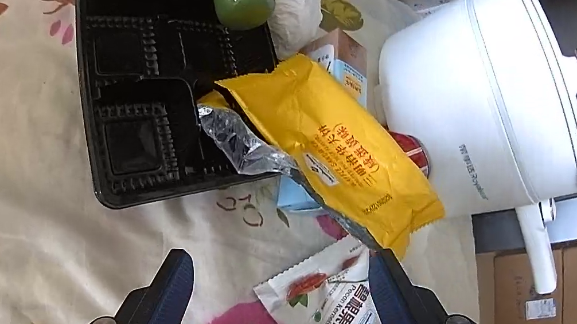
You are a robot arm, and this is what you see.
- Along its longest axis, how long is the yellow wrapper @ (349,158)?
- 11.0 cm
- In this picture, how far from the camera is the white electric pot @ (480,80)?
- 23.8 cm
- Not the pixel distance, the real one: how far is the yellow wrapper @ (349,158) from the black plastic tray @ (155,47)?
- 12.4 cm
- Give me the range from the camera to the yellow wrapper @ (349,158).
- 18.6 cm
